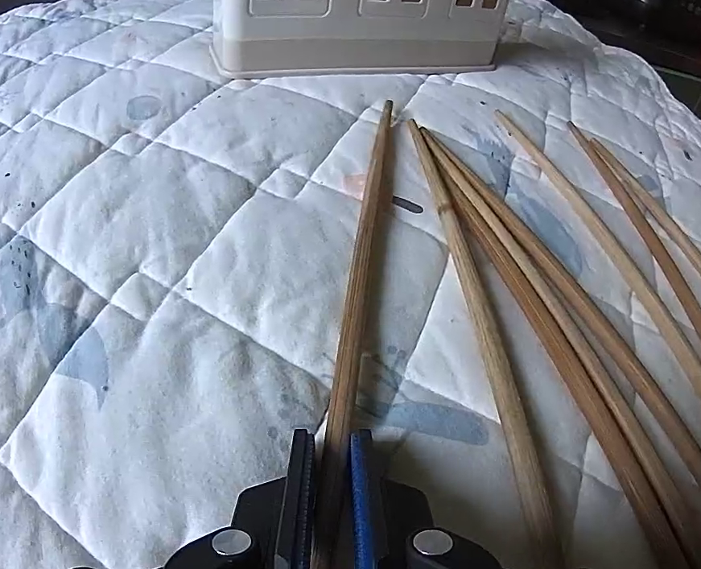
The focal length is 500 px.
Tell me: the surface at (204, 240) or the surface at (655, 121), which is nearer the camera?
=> The surface at (204, 240).
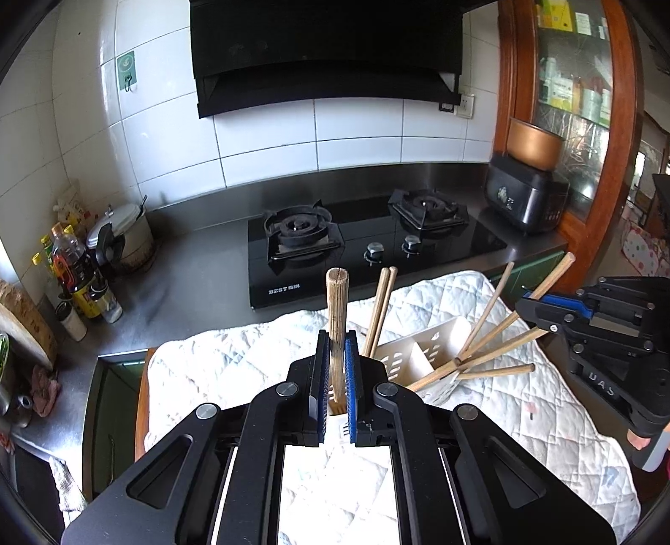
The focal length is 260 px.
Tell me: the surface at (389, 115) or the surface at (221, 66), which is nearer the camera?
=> The surface at (221, 66).
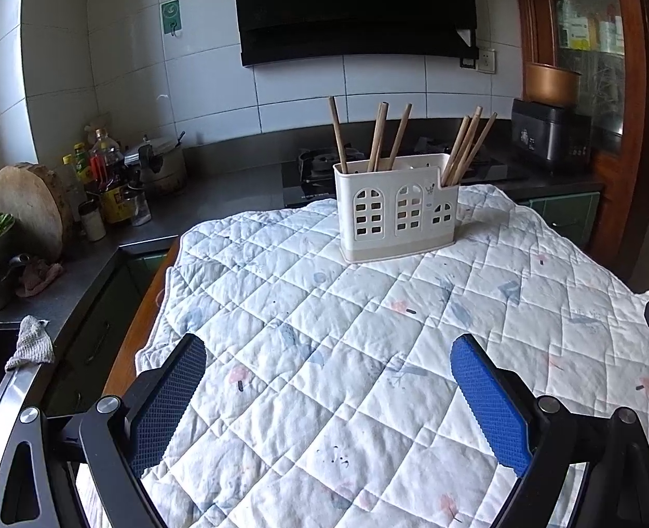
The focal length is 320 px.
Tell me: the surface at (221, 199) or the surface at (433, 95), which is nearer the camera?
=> The surface at (221, 199).
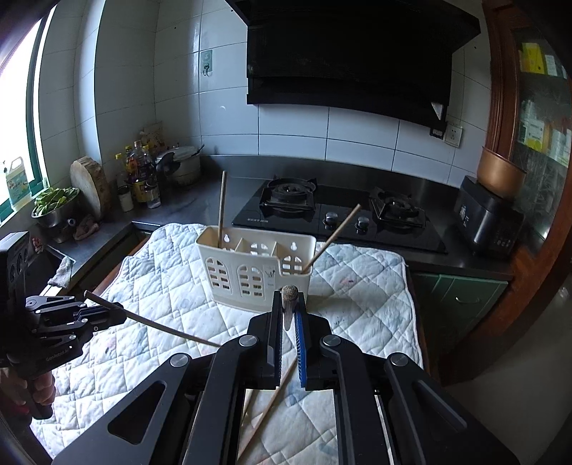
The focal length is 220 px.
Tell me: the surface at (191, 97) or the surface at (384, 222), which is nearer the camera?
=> The surface at (384, 222).
